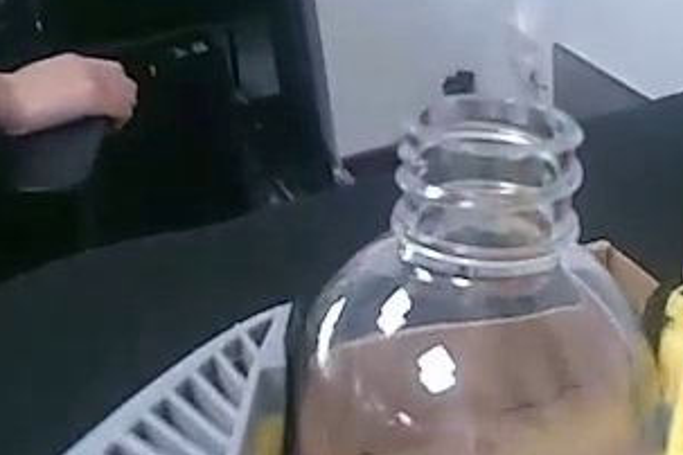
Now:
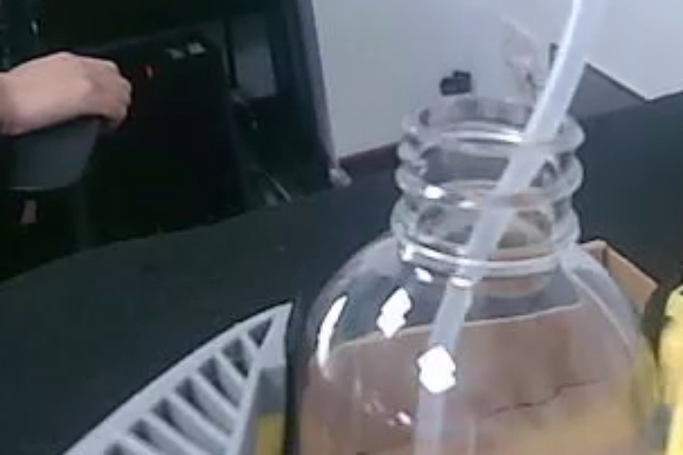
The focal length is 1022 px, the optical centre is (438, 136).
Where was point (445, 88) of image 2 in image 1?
[447, 88]
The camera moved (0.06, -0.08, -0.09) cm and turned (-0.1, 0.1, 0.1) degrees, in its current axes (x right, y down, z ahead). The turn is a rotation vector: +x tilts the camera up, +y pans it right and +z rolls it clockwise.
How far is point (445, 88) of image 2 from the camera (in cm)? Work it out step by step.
Same point in image 1: (447, 88)
Lens distortion: small
Corrected for the turn = (447, 88) rotated by (0.1, -0.1, -0.1) degrees = (445, 86)
Disparity in y = 86 - 88 = -2 px, too small to triangulate
Depth by eye ≈ 178.3 cm
